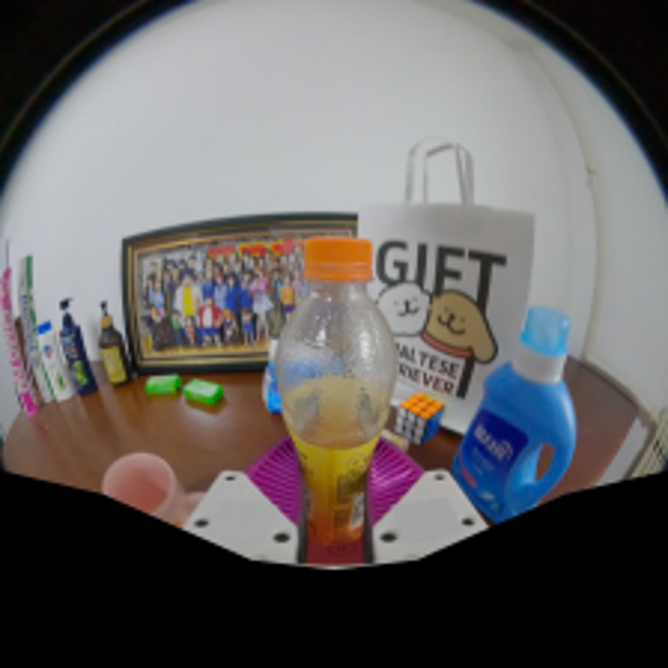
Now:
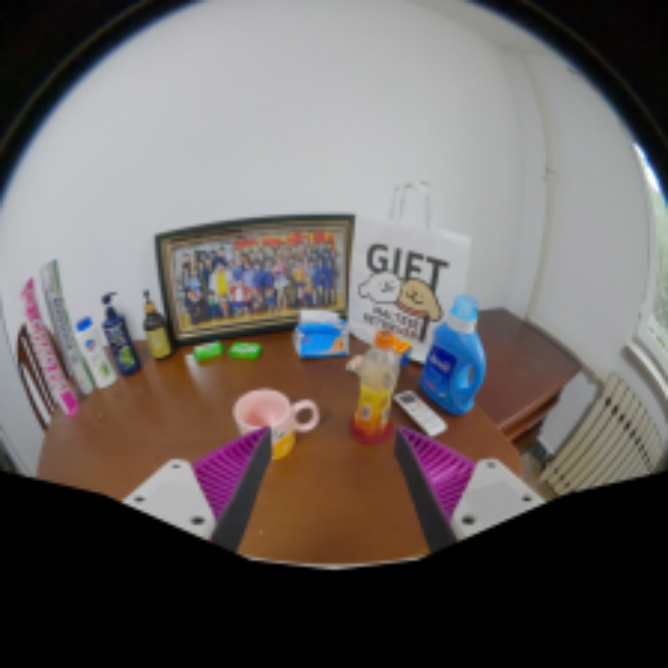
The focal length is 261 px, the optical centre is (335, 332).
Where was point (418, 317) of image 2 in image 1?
[458, 357]
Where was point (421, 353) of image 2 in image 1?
[461, 418]
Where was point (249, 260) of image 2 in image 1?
[221, 273]
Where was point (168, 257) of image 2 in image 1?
[134, 266]
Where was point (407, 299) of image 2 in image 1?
[438, 328]
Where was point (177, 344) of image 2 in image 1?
[137, 371]
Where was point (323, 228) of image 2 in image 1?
[321, 231]
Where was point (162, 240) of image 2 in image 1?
[129, 244]
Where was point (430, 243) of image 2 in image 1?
[474, 227]
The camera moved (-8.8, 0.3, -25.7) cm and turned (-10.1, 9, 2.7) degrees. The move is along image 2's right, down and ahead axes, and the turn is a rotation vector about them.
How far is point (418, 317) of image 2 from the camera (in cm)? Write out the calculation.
Same point in image 1: (458, 357)
Lens distortion: too large to triangulate
Depth by eye ≈ 63.9 cm
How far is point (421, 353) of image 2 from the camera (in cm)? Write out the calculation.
Same point in image 1: (461, 418)
Lens distortion: too large to triangulate
Depth by eye ≈ 66.7 cm
